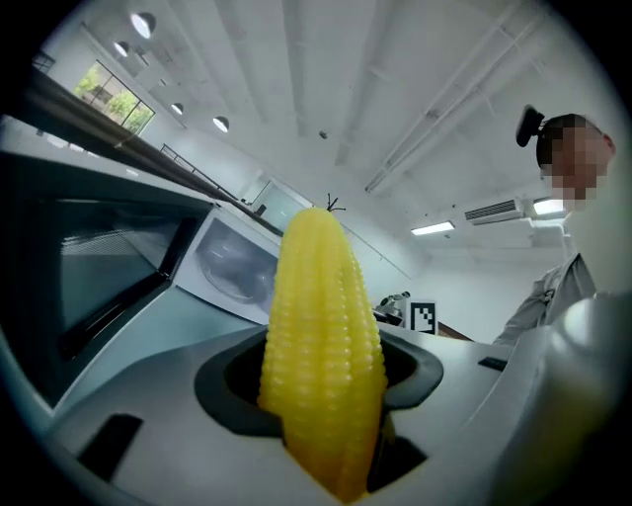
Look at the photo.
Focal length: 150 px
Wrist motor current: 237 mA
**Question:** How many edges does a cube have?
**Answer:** A cube has 12 edges.

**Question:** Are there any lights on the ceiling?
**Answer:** Yes, there are several.

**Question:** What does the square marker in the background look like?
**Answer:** It has a blocky black-and-white pattern.

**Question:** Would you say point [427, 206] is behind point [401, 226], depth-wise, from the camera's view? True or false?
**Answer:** False.

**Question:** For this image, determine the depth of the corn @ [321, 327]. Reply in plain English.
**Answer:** The distance from the camera to the corn @ [321, 327] comes out to 0.07 meters.

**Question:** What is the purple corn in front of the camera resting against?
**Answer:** The corn is actually yellow, and it is resting against the gripper in front of the camera.

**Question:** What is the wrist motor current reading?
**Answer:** The wrist motor current is 237 mA.

